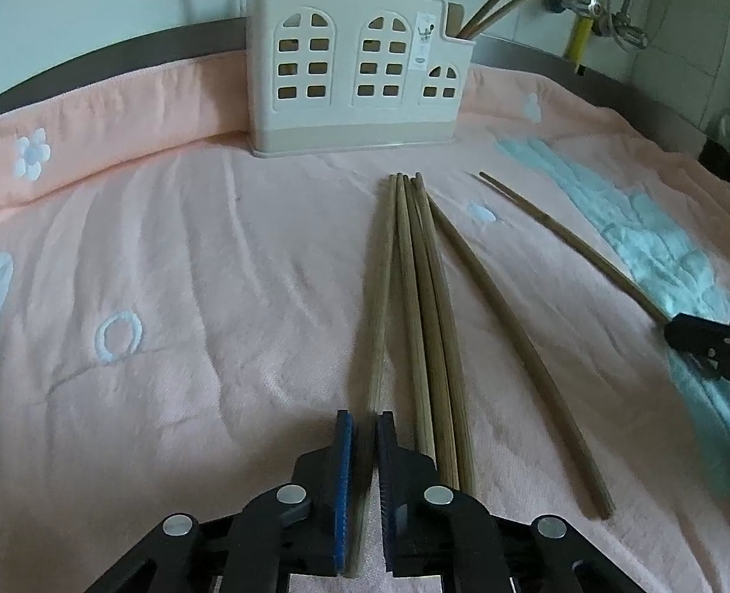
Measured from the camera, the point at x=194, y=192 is 22.6 cm away.
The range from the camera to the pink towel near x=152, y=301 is 15.6 cm.
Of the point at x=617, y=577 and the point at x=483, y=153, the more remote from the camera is the point at x=483, y=153.
